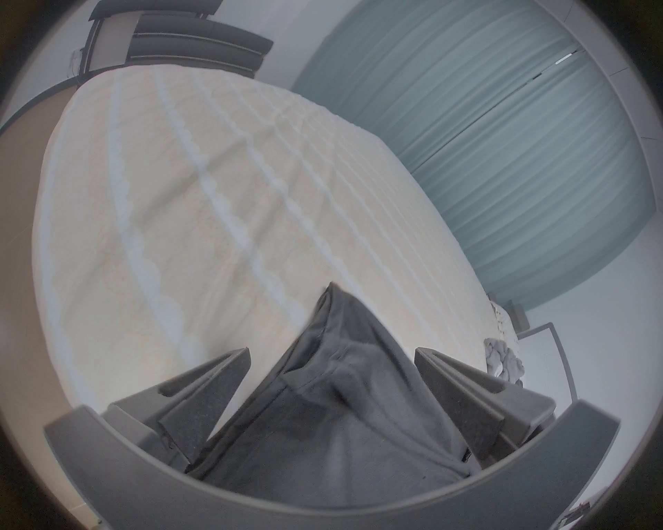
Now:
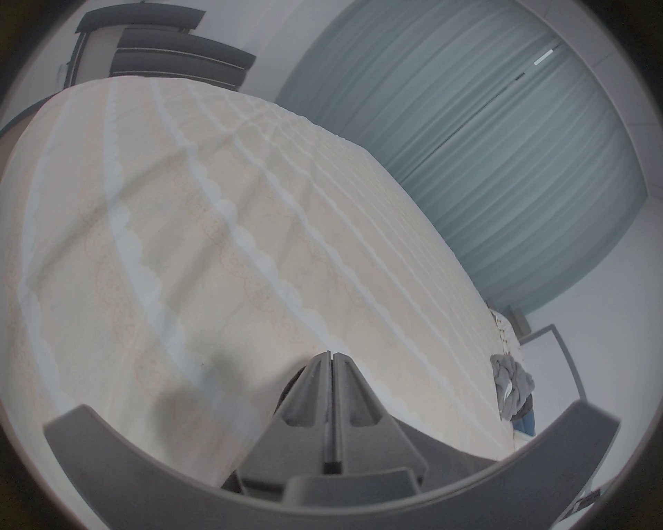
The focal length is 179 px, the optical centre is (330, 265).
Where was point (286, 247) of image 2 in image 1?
[320, 215]
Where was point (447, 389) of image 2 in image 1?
[436, 344]
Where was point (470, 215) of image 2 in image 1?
[478, 209]
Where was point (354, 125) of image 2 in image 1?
[369, 114]
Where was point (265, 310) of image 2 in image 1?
[309, 252]
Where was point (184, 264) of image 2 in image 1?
[259, 217]
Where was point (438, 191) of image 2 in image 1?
[448, 183]
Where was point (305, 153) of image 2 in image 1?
[328, 143]
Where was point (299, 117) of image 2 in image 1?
[320, 108]
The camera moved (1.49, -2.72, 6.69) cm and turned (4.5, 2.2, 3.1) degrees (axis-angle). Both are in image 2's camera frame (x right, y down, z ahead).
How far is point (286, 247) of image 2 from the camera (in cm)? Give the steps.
Same point in image 1: (320, 215)
Lens distortion: small
With the camera's turn undone = (320, 215) rotated by (-4.5, -2.2, -3.1) degrees = (311, 231)
Parallax in x = 311 − 286 = 25 px
Pixels from centre = 311 − 330 = -19 px
Depth = (focal length × move right − pixels from centre × move ahead) ÷ parallax = (179 × 1.49 − (-19) × 6.69) ÷ 25 = (266.71 − (-127.11)) ÷ 25 = 393.82 ÷ 25 = 15.8 cm
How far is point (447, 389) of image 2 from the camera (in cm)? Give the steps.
Same point in image 1: (436, 344)
Lens distortion: too large to triangulate
Estimated depth ≈ 19.1 cm
